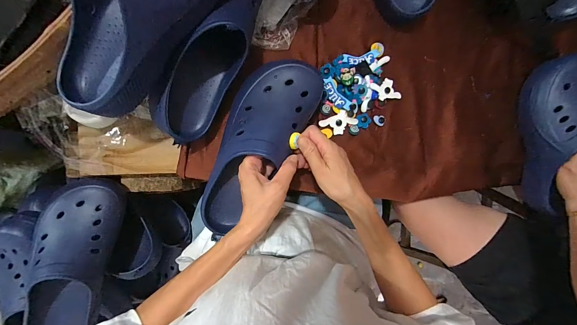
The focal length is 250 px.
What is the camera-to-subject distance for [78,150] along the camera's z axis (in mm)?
397

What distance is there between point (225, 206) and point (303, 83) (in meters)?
0.231

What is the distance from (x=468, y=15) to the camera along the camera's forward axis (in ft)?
1.422

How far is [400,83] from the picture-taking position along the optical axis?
445 millimetres

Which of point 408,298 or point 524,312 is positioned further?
point 524,312

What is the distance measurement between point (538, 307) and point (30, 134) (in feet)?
3.086

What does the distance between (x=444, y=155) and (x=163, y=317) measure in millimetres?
497

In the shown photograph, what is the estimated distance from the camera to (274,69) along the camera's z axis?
362 millimetres

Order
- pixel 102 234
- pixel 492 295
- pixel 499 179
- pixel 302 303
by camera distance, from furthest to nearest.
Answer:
pixel 492 295
pixel 499 179
pixel 102 234
pixel 302 303

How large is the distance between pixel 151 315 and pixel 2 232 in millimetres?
305

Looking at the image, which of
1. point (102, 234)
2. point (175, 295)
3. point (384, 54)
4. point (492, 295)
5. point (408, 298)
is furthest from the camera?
point (492, 295)

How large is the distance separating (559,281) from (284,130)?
0.541 m

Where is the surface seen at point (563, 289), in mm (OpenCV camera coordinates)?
(469, 217, 432)

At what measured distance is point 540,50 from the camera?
46.3cm

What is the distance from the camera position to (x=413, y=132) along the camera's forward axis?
0.451 meters

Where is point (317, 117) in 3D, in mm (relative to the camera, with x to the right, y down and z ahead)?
(49, -77, 436)

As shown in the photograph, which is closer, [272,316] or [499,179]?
[272,316]

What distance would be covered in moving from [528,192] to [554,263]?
0.126 metres

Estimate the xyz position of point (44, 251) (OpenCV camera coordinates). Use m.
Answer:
(-0.346, 0.127, 0.359)

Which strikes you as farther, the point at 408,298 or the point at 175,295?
the point at 408,298

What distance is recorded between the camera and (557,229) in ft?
1.424

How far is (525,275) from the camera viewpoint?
497 millimetres

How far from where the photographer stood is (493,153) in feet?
1.527
